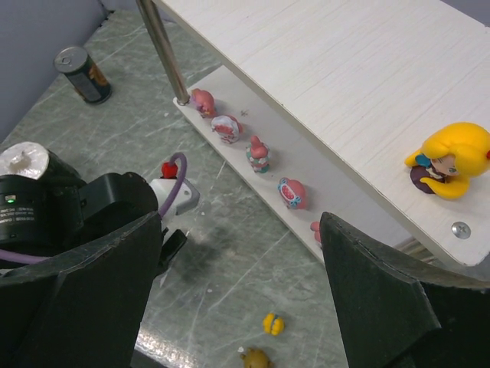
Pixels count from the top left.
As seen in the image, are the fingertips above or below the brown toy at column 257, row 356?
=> The fingertips appear above the brown toy at column 257, row 356 in the image.
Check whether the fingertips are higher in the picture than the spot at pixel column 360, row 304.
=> Yes.
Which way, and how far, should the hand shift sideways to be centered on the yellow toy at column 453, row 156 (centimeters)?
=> 12 centimeters to the right.
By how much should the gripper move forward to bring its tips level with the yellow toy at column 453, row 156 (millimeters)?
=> 39 millimeters.
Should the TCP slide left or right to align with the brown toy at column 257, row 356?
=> Looks like right.
